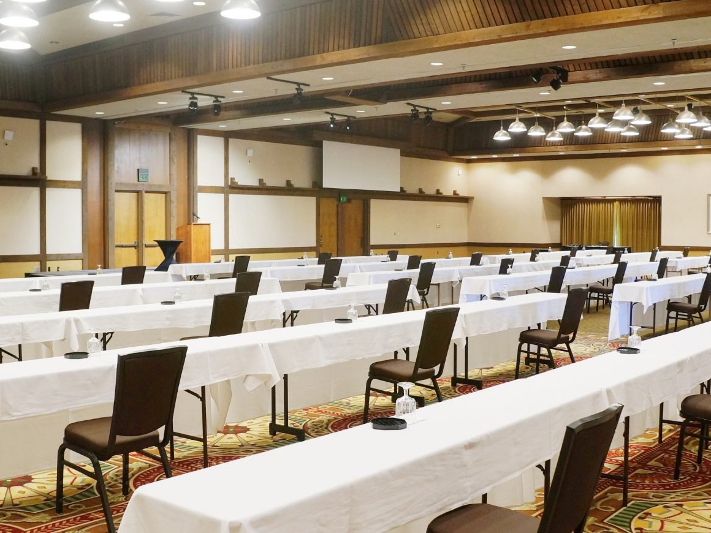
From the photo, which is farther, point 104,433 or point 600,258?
point 600,258

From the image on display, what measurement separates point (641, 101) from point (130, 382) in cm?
1631

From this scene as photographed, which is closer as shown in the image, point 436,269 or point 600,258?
point 436,269

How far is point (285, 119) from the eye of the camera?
54.0ft

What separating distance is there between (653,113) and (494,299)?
47.1ft

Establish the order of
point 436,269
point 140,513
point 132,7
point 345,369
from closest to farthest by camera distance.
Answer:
point 140,513 < point 345,369 < point 132,7 < point 436,269

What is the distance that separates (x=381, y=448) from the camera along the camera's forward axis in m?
3.04

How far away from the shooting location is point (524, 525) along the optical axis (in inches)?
117

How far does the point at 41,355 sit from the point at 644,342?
4.84m

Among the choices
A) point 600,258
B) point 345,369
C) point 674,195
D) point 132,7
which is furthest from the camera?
point 674,195

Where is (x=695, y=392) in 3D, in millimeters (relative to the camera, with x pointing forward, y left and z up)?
(6623, -2746, -1018)

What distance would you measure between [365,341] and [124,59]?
857 cm

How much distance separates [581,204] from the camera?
23.9 meters

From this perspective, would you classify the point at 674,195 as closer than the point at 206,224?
No

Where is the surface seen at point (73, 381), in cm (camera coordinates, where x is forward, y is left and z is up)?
(431, 150, -61)

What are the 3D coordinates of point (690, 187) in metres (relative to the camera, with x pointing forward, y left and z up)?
(21.35, -8.73, 2.05)

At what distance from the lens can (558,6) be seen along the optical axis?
26.3 ft

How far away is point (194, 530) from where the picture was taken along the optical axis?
2.38m

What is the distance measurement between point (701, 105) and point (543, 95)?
284 inches

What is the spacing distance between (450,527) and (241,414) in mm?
3419

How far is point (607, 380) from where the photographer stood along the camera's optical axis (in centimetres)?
426

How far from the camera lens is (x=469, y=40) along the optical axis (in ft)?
28.3

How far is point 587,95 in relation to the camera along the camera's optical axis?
1357 centimetres
